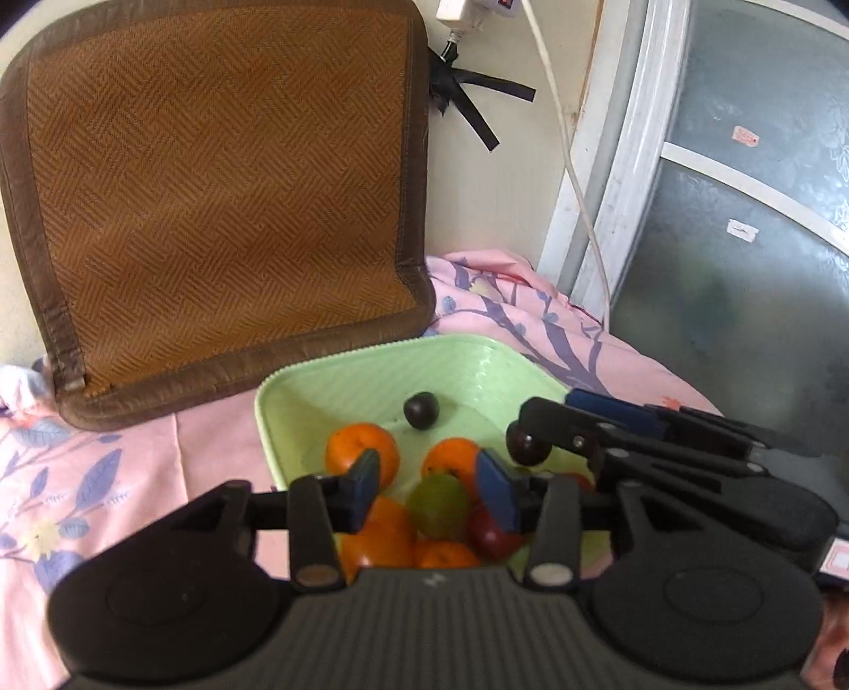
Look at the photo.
Now find how far the brown woven cushion at column 213, row 201 is from the light green bowl at column 372, row 366. (in m) Just the number. Answer: 0.187
Can the hand, opened 0.06 metres, get around the dark plum at column 422, row 410? Write 1 for yes and 0 for no. Answer: 1
The green fruit at column 438, row 504 and the light green bowl at column 372, row 366: which of them is farther from the lens? Answer: light green bowl
